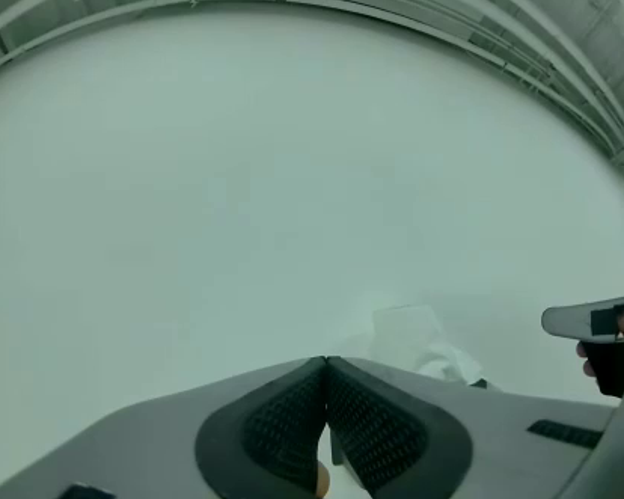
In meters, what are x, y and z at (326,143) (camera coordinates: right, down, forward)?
(0.026, -0.199, 0.405)

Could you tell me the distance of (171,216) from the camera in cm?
31.7

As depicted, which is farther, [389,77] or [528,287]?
[389,77]

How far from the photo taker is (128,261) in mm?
285

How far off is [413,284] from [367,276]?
0.077 meters

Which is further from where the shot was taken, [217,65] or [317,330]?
[217,65]

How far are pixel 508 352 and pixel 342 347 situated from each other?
1.010 ft

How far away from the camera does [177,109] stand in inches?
16.11

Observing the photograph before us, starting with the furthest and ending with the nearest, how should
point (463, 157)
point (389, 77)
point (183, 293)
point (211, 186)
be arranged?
point (389, 77)
point (463, 157)
point (211, 186)
point (183, 293)

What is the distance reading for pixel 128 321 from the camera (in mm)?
257

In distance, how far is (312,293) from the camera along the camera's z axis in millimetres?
303

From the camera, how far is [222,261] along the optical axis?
11.94 inches

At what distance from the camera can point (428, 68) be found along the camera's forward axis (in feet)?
2.223

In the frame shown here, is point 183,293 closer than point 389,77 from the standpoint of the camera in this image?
Yes

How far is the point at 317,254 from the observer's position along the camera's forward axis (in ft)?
1.061

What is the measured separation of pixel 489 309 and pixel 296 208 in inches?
14.59

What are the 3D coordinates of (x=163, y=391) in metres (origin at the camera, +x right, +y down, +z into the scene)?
(-0.191, 0.180, 0.235)

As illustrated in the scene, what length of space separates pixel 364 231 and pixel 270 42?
727mm

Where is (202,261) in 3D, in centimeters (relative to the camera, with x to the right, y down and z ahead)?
(-15.1, 1.7, 30.0)

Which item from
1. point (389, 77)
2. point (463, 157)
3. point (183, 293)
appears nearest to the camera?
point (183, 293)

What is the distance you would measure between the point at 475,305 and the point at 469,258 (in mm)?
84

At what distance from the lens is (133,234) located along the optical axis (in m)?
0.300

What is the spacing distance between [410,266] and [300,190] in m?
0.211
